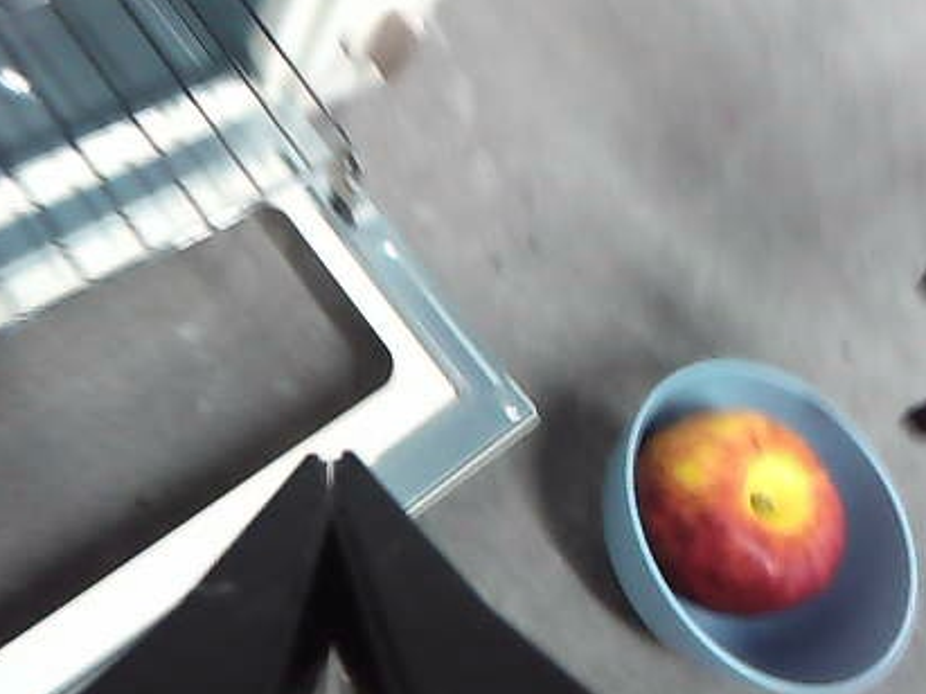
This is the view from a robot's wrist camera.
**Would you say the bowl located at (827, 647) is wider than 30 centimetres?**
no

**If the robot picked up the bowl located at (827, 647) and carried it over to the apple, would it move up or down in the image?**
up

